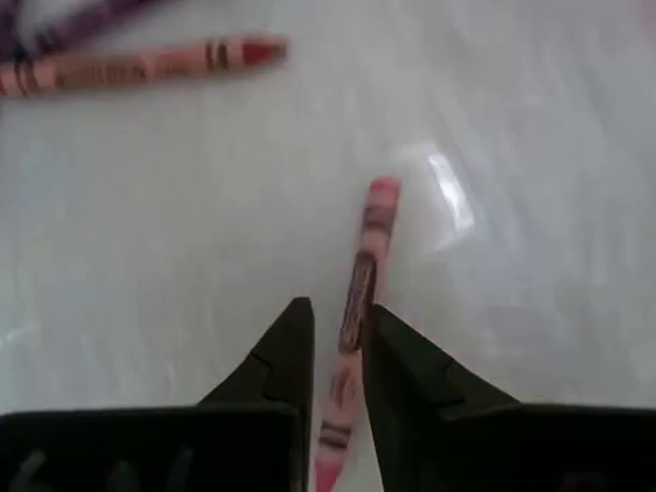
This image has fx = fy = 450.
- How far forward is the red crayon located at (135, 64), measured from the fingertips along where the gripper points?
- about 7 cm
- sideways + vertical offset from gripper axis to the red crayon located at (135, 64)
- left by 7 cm; up by 6 cm
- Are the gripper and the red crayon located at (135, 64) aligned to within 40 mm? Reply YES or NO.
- NO
